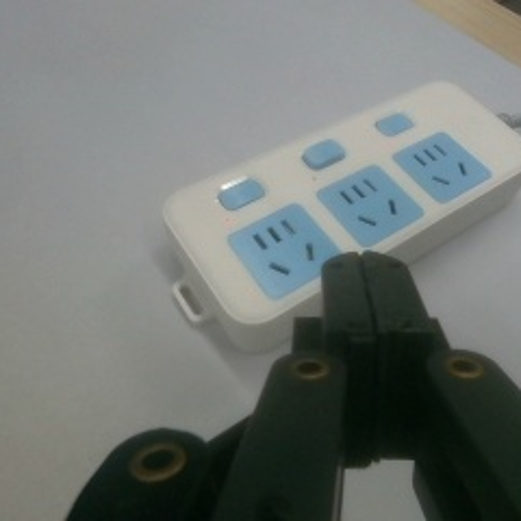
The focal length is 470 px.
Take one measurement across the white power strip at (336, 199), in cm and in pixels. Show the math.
Physical span ≈ 17.5 cm
Edge pixels: (178, 298), (485, 108)
Span in the image = √((485 − 178)² + (298 − 108)²) = 361 px
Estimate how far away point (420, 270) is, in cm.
21.7
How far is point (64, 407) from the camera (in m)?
0.172
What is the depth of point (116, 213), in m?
0.221
